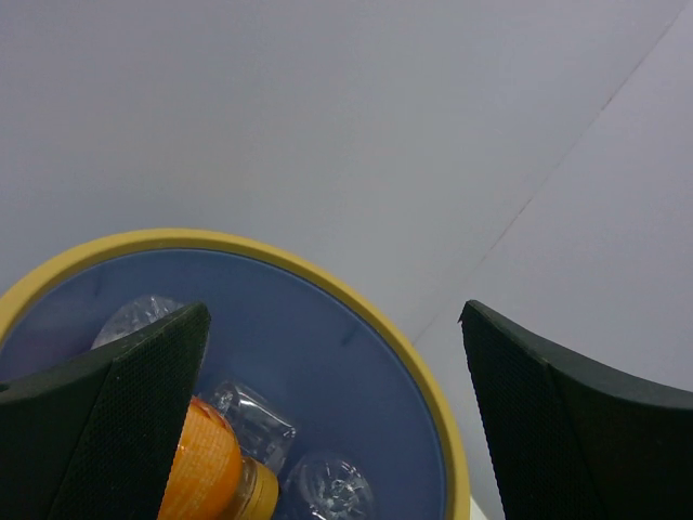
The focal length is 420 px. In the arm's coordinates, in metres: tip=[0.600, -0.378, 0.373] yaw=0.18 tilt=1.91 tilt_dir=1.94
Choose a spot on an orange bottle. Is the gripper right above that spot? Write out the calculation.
Orange bottle: pixel (212, 484)
Where the gripper would land: (223, 501)
Error right in the image ≈ -0.008 m
Error up in the image ≈ 0.002 m
Image right, in the arm's axes = (cos(yaw), sin(yaw)) = (cos(0.18), sin(0.18)) = (0.984, 0.179)
Image up, in the arm's axes = (-sin(yaw), cos(yaw)) = (-0.179, 0.984)
Move = error right × image right + error up × image up = -0.008 × (0.984, 0.179) + 0.002 × (-0.179, 0.984) = (-0.008, 0.001) m
New position = tip + move = (0.600, -0.378) + (-0.008, 0.001) = (0.592, -0.377) m
Distance to move = √((-0.008)² + 0.001²) = 0.008 m
Lined up (within 0.02 m)? 0.008 < 0.02, so yes
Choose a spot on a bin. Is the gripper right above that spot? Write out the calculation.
Bin: pixel (295, 335)
Where the gripper would land: (223, 501)
Error right in the image ≈ 0.021 m
Error up in the image ≈ 0.149 m
Image right, in the arm's axes = (cos(yaw), sin(yaw)) = (cos(0.18), sin(0.18)) = (0.984, 0.179)
Image up, in the arm's axes = (-sin(yaw), cos(yaw)) = (-0.179, 0.984)
Move = error right × image right + error up × image up = 0.021 × (0.984, 0.179) + 0.149 × (-0.179, 0.984) = (-0.006, 0.150) m
New position = tip + move = (0.600, -0.378) + (-0.006, 0.150) = (0.594, -0.228) m
Distance to move = √((-0.006)² + 0.150²) = 0.150 m
Lined up (within 0.02 m)? 0.150 ≥ 0.02, so no
